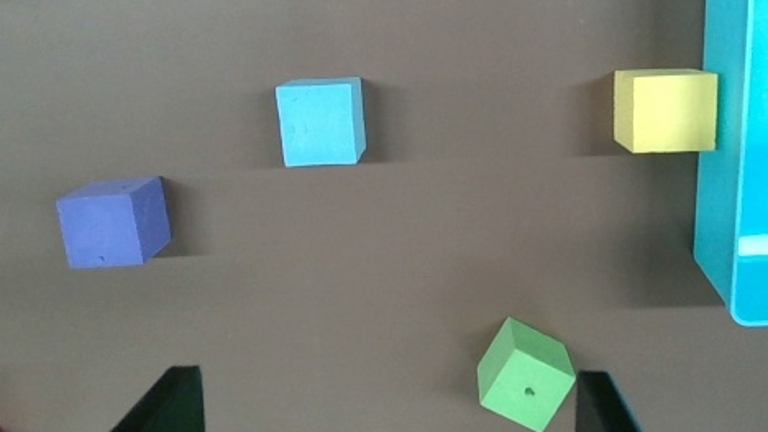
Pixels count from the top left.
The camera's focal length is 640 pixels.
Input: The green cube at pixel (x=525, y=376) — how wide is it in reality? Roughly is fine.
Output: Looks like 3 in.
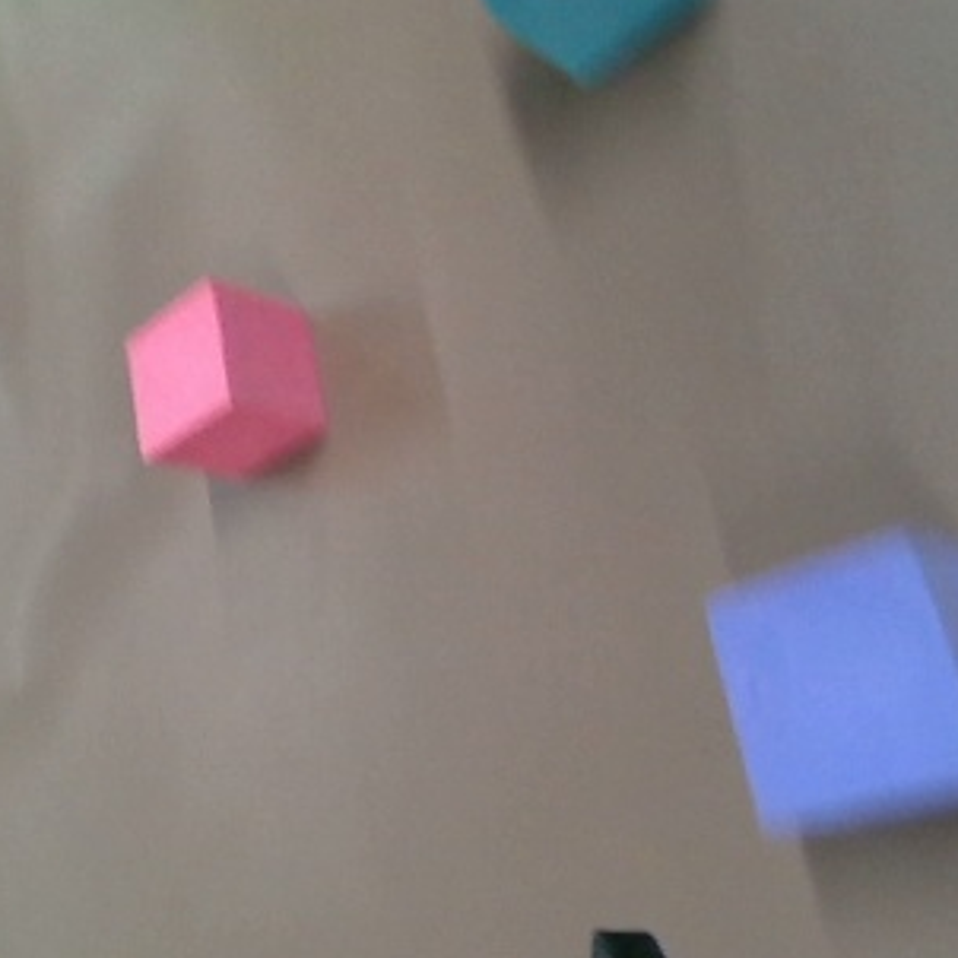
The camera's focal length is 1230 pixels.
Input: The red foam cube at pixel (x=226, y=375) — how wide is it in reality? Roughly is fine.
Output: Looks like 3 in.
